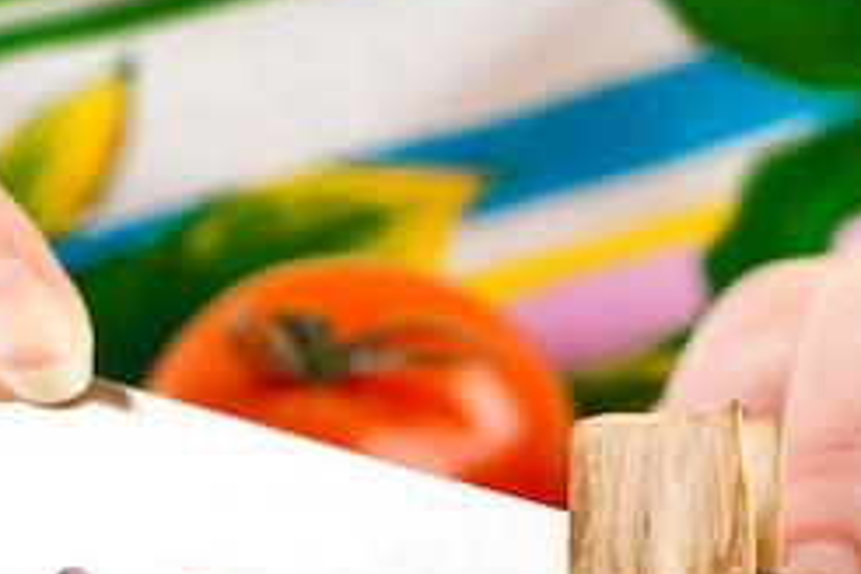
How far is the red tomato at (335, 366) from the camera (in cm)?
50.8
